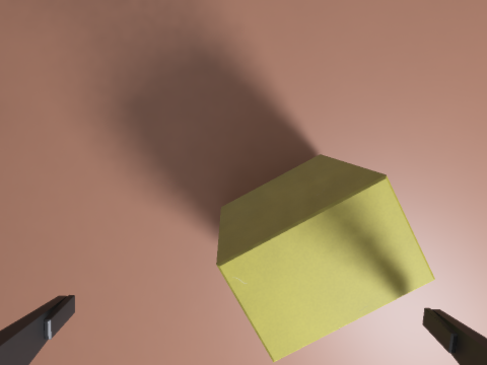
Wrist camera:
In the pointing direction, the distance still to close between the jaws and the spot at 451,153 is 9 cm.
The three-part move needed to put the fingertips on the box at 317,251 is 2 cm right, 2 cm up and 1 cm forward.
With the gripper as reference, the spot at 451,153 sits to the right.
The depth of the spot at 295,235 is 11 cm.
